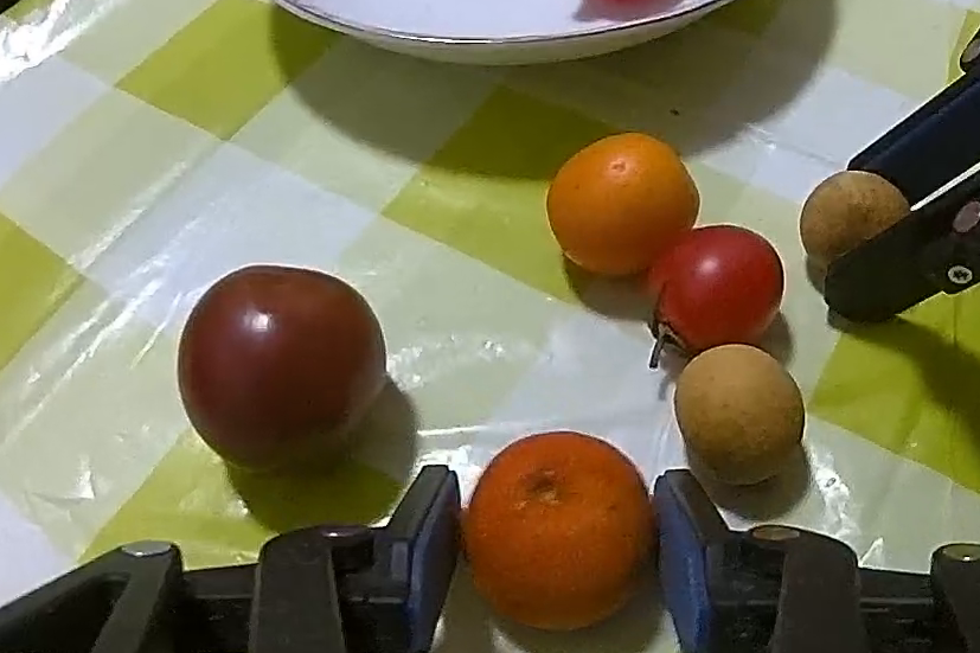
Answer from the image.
[request] Suppose I rotate this shot 90° counterclockwise to make it portrait. Will the orange at [559, 523] sit lower or higher in the frame than the brownish fruit at [283, 351]?
[reply] higher
[request] If a robot that mixes up left and right were told to grab the one on the left in this view, which of the brownish fruit at [283, 351] or the orange at [559, 523] would it grab?
[reply] the orange
